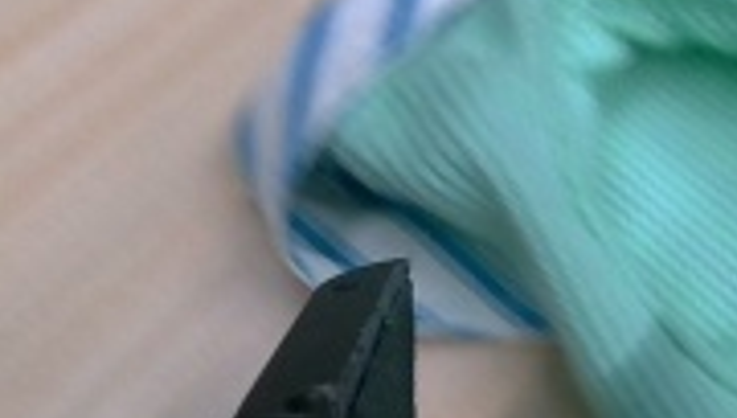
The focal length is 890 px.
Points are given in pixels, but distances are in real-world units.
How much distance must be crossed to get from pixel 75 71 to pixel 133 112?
1.4cm

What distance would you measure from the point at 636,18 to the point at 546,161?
3.3 centimetres

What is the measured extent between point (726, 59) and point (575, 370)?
60 millimetres

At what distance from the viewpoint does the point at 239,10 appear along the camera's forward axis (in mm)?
176

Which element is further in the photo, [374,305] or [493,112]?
[493,112]

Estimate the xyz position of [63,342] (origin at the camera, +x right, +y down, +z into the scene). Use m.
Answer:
(-0.047, 0.021, 0.150)

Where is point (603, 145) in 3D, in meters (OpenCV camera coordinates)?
(0.038, -0.010, 0.142)

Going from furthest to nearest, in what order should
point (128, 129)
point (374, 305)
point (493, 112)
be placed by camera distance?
point (128, 129) > point (493, 112) > point (374, 305)

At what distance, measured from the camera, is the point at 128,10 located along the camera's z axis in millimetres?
178

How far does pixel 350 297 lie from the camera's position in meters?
0.090

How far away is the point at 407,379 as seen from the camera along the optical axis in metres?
0.096

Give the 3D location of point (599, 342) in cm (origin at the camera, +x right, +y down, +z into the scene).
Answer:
(3.4, 2.0, 12.8)

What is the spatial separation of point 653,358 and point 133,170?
9.3cm

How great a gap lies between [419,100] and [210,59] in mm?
51

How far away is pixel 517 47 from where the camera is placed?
0.136m

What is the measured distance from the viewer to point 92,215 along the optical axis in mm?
159

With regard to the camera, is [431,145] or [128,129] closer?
[431,145]

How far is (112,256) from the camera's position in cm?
15.6

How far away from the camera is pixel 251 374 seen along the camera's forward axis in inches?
5.71

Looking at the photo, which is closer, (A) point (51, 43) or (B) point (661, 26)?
(B) point (661, 26)

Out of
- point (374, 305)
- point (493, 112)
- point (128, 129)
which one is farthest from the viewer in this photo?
point (128, 129)

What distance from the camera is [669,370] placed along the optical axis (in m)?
0.128
